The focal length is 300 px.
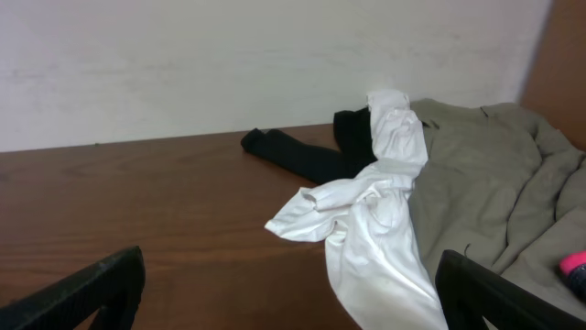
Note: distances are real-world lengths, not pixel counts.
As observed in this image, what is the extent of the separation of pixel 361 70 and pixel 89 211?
51.7cm

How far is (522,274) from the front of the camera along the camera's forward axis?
8.96 inches

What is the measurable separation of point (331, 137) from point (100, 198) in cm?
40.0

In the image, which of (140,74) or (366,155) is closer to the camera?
(366,155)

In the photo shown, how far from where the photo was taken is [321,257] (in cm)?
32.0

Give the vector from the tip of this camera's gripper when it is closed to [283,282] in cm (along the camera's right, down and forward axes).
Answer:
(-0.7, 8.3, 19.8)

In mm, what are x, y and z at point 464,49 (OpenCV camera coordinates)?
(345, -224, 583)

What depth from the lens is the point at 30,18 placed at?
1.595 ft

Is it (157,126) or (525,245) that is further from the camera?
(157,126)

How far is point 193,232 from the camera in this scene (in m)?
0.363

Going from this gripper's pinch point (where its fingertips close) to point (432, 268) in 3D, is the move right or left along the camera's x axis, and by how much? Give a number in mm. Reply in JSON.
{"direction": "right", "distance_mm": 131}

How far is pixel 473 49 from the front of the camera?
23.01 inches

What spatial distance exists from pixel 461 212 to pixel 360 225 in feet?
0.341

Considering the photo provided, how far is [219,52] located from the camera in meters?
0.542

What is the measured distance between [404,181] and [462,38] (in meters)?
0.388

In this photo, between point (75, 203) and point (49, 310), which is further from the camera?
point (75, 203)

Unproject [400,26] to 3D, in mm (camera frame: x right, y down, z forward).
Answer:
(205, -256, 550)

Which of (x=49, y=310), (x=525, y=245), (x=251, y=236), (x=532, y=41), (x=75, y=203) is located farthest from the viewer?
(x=532, y=41)

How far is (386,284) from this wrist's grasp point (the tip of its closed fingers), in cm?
20.8

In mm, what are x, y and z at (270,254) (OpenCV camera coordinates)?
(-22, 100, 326)

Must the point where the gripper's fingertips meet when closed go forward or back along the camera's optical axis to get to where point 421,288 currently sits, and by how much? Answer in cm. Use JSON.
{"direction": "forward", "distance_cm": 16.5}

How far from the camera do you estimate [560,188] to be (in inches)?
12.43

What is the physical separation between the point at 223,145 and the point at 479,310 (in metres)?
0.531

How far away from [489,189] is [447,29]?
0.381 m

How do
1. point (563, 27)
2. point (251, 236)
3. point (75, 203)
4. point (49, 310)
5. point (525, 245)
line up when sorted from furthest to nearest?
point (563, 27) > point (75, 203) > point (251, 236) > point (525, 245) > point (49, 310)

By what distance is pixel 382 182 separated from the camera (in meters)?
0.360

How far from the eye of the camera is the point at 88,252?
340mm
